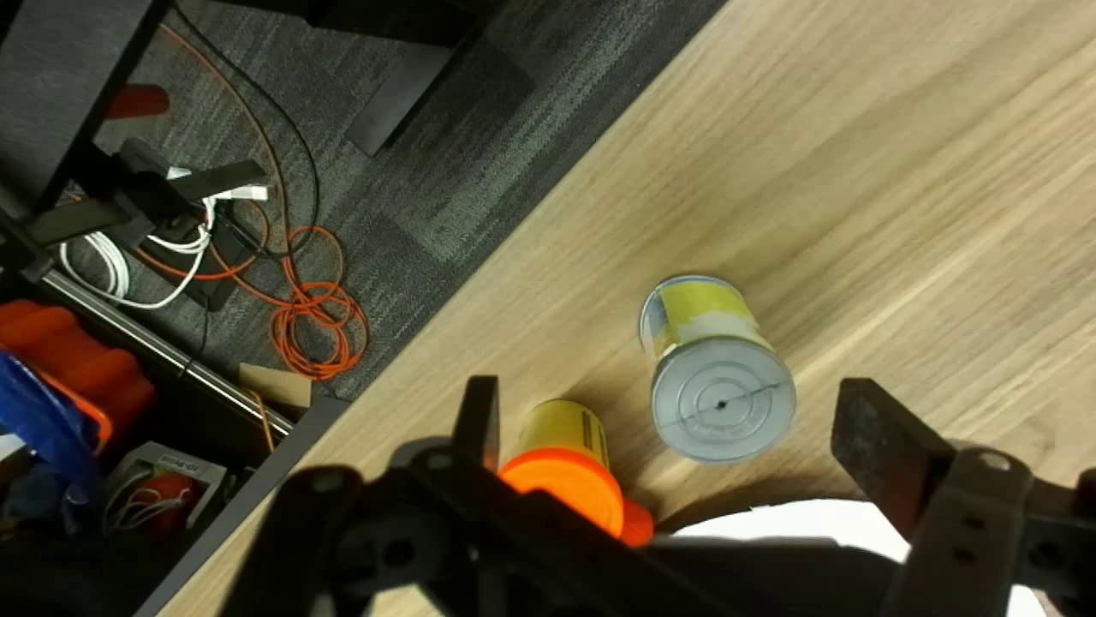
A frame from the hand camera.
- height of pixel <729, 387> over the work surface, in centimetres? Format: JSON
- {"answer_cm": 6}
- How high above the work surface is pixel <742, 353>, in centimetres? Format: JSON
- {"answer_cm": 6}
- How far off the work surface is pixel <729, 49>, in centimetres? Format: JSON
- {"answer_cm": 0}
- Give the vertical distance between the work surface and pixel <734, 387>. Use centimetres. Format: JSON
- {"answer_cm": 6}
